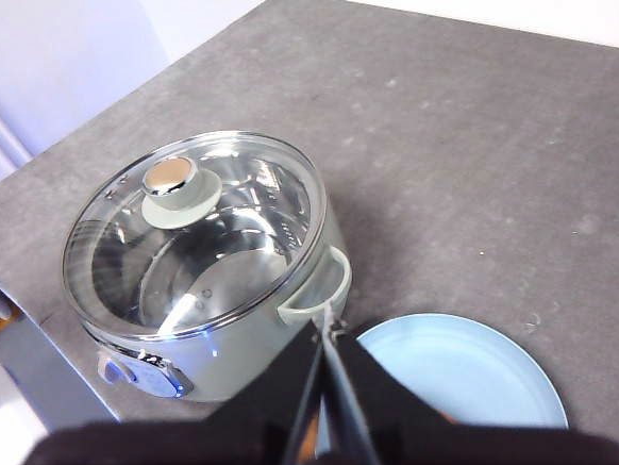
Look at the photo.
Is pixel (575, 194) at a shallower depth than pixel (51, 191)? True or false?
true

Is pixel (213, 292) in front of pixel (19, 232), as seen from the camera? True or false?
true

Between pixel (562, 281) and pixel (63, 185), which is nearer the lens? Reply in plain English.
That's pixel (562, 281).

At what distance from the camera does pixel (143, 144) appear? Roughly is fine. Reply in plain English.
0.77 m from the camera.

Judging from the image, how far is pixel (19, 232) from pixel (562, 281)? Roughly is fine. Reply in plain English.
I'd say 0.69 m.

